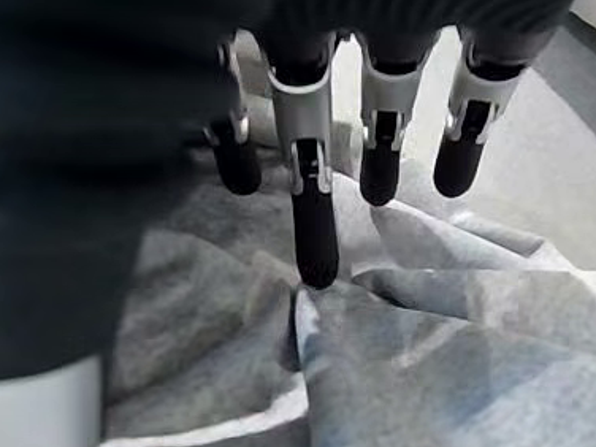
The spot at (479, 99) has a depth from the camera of 0.13 m.
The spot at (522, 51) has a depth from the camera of 0.10 m.
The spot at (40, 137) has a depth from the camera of 0.05 m.
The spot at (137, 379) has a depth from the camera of 0.12 m.
